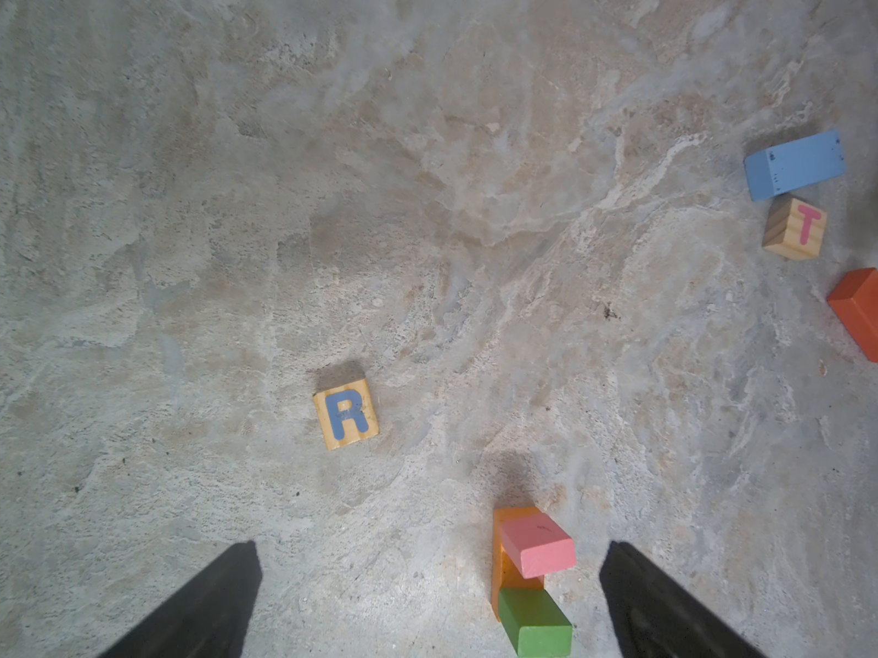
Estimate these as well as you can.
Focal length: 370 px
[request] Pushing it toward the image centre, which direction does the tan cube at pixel (794, 231) go: left or right?
[reply] left
[request] To separate the tan cube at pixel (794, 231) from the orange block at pixel (520, 512) by inserting the gripper between them, on which side of the orange block at pixel (520, 512) does it enter in the image, left or right?
[reply] right
